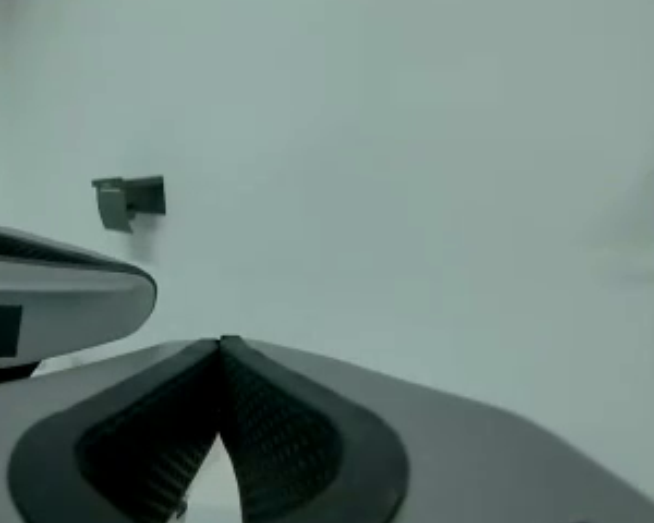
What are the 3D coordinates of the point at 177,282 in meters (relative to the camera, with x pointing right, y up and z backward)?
(-0.358, -0.062, -0.759)

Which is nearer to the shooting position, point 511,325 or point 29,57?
point 511,325

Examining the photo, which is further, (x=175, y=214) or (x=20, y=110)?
(x=20, y=110)

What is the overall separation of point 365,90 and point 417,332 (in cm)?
40.1

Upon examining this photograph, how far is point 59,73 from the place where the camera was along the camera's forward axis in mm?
724

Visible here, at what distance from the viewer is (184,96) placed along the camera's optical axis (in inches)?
23.56

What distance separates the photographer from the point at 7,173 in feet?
3.361

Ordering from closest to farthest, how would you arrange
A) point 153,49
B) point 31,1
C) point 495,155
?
point 495,155 < point 153,49 < point 31,1

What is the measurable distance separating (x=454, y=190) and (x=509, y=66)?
19.4cm

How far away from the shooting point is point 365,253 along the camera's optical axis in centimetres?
57.4

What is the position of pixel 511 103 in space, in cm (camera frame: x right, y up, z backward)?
(27.2, 20.4, -43.1)

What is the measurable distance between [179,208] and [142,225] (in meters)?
0.155

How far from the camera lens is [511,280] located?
0.506 meters

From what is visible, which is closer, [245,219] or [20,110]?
[245,219]

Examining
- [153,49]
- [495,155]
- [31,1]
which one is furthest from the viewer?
[31,1]

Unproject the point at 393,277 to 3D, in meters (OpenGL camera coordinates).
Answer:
(0.109, -0.028, -0.570)

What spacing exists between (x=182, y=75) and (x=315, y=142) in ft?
1.149

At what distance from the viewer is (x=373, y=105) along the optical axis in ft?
1.619

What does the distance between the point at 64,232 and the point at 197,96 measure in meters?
0.785

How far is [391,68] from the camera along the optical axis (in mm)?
465

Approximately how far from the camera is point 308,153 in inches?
21.78

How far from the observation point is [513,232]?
1.594ft

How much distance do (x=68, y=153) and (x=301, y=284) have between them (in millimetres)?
878
